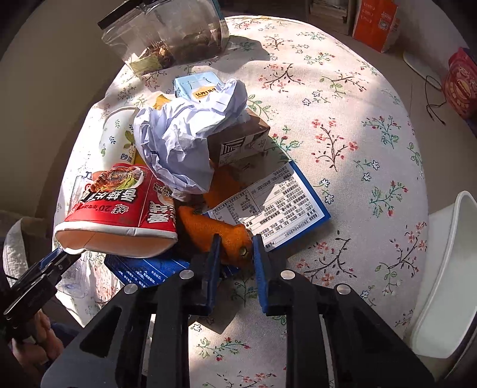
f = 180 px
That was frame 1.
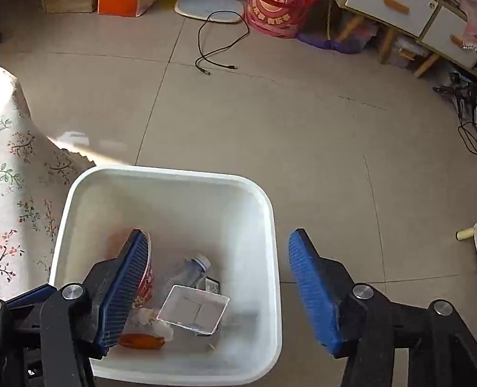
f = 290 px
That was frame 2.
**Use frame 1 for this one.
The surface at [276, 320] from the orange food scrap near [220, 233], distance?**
9.5cm

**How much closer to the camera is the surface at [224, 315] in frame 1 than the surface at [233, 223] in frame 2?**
23.3cm

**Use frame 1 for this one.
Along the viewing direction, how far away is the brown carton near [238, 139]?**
13.8cm

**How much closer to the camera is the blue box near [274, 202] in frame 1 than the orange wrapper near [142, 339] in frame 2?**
26.9cm

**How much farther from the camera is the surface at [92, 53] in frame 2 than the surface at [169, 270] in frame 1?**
62.4cm

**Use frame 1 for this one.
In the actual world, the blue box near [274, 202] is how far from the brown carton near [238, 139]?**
5.6cm

